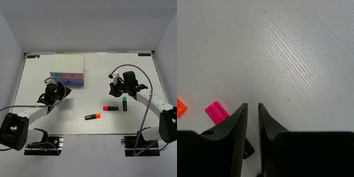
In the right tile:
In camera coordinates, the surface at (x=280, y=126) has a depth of 9 centimetres.
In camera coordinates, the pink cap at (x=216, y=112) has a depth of 23 centimetres.
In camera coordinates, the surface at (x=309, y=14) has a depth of 23 centimetres.
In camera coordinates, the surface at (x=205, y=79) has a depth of 24 centimetres.
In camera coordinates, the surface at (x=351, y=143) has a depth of 3 centimetres.
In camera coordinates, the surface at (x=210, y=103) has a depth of 24 centimetres.
